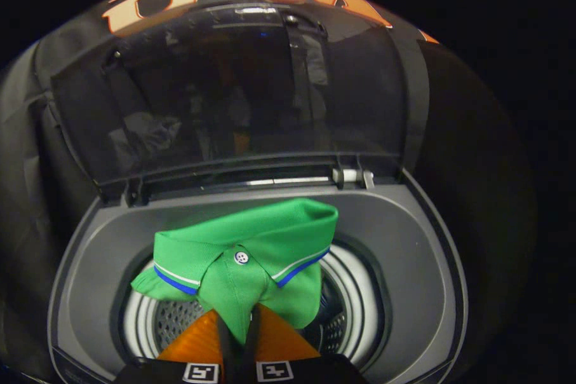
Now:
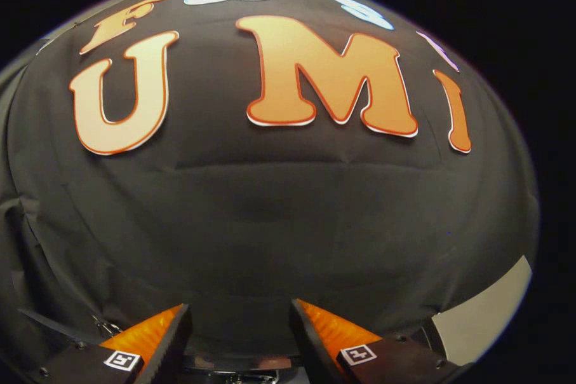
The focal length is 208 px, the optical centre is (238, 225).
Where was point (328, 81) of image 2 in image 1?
out of view
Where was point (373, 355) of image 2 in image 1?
on the gripper
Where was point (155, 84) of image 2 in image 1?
out of view
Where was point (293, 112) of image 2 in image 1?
out of view
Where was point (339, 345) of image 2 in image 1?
on the gripper
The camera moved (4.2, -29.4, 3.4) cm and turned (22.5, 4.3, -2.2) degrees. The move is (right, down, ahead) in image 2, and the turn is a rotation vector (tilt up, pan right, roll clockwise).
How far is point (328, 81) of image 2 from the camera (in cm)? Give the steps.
Same point in image 1: out of view, so can't triangulate
Estimated depth ≈ 26.9 cm
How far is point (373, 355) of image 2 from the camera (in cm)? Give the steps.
Same point in image 1: it moves with the camera, so can't triangulate
Estimated depth ≈ 5.9 cm
